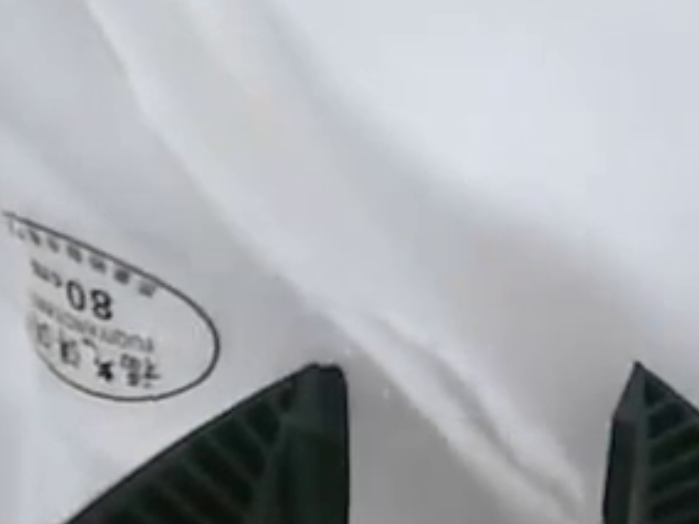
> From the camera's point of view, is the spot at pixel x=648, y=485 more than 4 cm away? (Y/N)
Y.
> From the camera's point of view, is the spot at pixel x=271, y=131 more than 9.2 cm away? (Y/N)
Y.
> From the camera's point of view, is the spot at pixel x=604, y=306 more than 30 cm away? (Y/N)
N.
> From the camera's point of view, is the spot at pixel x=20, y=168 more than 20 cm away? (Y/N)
N.
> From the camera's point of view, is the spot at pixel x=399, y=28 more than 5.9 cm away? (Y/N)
Y.
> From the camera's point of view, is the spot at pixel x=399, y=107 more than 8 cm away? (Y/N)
Y.
